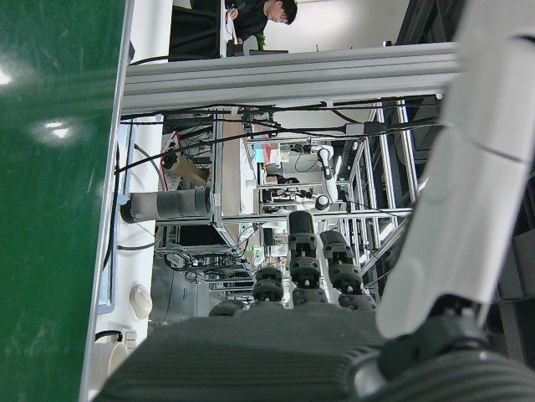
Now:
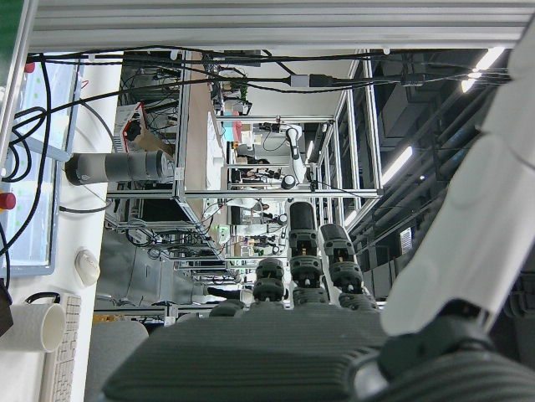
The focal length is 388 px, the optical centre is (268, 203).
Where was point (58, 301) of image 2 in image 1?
[120, 339]
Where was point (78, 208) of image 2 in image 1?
[132, 245]
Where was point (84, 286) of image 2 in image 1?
[138, 320]
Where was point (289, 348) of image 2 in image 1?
on the gripper
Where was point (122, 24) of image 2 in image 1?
[187, 87]
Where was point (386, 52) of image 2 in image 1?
[439, 97]
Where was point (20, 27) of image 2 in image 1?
[114, 111]
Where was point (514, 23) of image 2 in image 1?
out of view
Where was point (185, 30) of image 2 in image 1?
[246, 89]
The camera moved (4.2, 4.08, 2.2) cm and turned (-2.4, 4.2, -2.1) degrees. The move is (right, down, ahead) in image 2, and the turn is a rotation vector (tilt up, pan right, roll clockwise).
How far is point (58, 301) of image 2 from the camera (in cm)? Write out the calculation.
Match in image 1: (120, 339)
Lens distortion: small
Without the rotation = (120, 339) rotated by (2.4, -4.2, 2.1) degrees = (84, 319)
Parallax in x = 84 - 58 = 26 px
Pixels from centre = 84 - 268 = -184 px
Depth = (focal length * move right - pixels from centre * move ahead) / parallax = (388 * 4.2 - (-184) * 2.2) / 26 = (1629.6 - (-404.8)) / 26 = 2034.4 / 26 = 78.2 cm
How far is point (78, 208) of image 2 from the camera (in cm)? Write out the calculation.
Match in image 1: (132, 245)
Lens distortion: small
Without the rotation = (132, 245) rotated by (2.4, -4.2, 2.1) degrees = (98, 224)
Parallax in x = 98 - 78 = 20 px
Pixels from centre = 98 - 268 = -170 px
Depth = (focal length * move right - pixels from centre * move ahead) / parallax = (388 * 4.2 - (-170) * 2.2) / 20 = (1629.6 - (-374)) / 20 = 2003.6 / 20 = 100.2 cm
